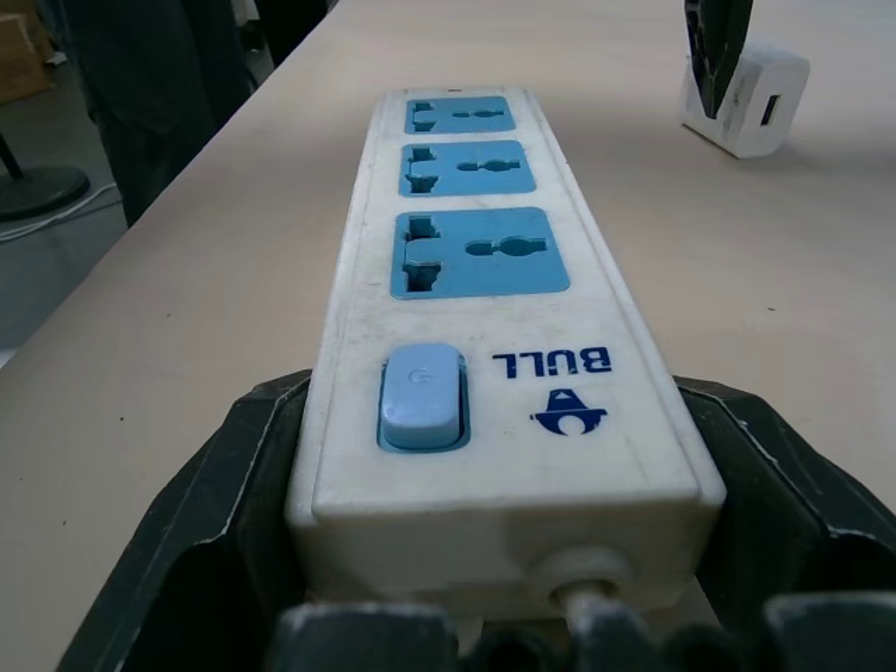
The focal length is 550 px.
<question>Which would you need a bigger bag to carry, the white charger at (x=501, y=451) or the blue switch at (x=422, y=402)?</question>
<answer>The white charger.</answer>
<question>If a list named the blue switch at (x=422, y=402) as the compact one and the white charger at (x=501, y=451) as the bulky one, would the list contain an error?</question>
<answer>No.</answer>
